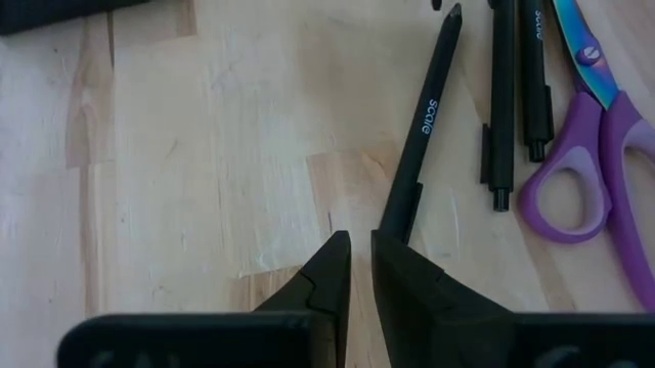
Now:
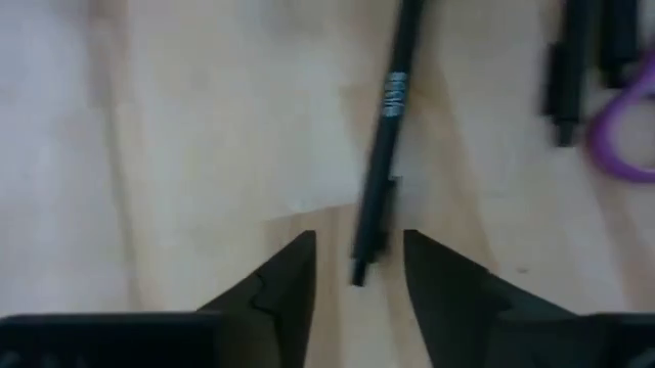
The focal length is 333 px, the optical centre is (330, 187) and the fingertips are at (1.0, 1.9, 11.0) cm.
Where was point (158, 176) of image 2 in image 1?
[128, 233]
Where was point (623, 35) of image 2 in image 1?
[541, 120]
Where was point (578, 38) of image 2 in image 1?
[505, 121]
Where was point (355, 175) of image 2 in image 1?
[320, 236]
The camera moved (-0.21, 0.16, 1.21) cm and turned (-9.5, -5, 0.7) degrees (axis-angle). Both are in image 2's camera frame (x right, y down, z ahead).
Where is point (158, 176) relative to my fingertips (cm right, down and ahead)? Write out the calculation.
Same point in image 1: (128, 233)
Lens distortion: small, but the point shifts too little to triangulate reliably
Depth by eye ~ 14.1 cm
Right of the camera = (x - centre x) * depth / focal length = (158 - 330) * 14.1 / 333 = -7.3 cm
Down from the camera = (y - centre y) * depth / focal length = (176 - 187) * 14.1 / 333 = -0.5 cm
From the fingertips = (right, down, depth) - fingertips = (-7.3, -0.5, 14.1) - (1.0, 1.9, 11.0) = (-8.3, -2.4, 3.1) cm
If I closed now, would that point be between the fingertips? no
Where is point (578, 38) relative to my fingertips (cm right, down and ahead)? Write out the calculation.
Same point in image 1: (505, 121)
Lens distortion: small
Corrected for the turn = (505, 121) rotated by (9.5, 5, -0.7) degrees = (553, 53)
Parallax in x = 553 - 578 = -25 px
Pixels from centre = 553 - 330 = 223 px
Depth = (focal length * move right - pixels from centre * move ahead) / parallax = (333 * (-0.21) - 223 * 1.21) / (-25) = (-69.93 - 269.83) / (-25) = -339.76 / (-25) = 13.6 cm
Right of the camera ~ 10.3 cm
Down from the camera ~ -6.2 cm
From the fingertips = (right, down, depth) - fingertips = (10.3, -6.2, 13.6) - (1.0, 1.9, 11.0) = (9.3, -8.1, 2.6) cm
If I closed now, would that point be between the fingertips? no
